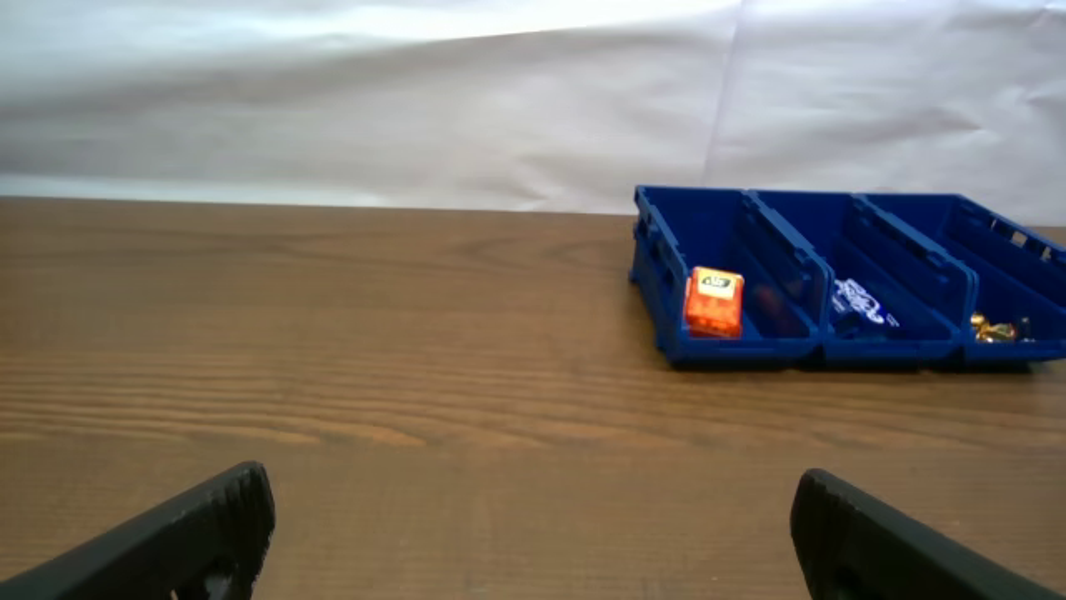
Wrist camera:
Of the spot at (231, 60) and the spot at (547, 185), the spot at (231, 60) is higher.
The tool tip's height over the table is 168 mm.
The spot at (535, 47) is 172 mm above the table.
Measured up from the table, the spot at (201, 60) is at 149 mm.
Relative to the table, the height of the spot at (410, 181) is 30 mm.
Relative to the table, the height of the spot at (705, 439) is 0 mm.
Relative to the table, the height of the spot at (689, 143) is 86 mm.
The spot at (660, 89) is 139 mm above the table.
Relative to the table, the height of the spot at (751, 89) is 143 mm.
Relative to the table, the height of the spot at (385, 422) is 0 mm.
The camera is 250 mm above the table.
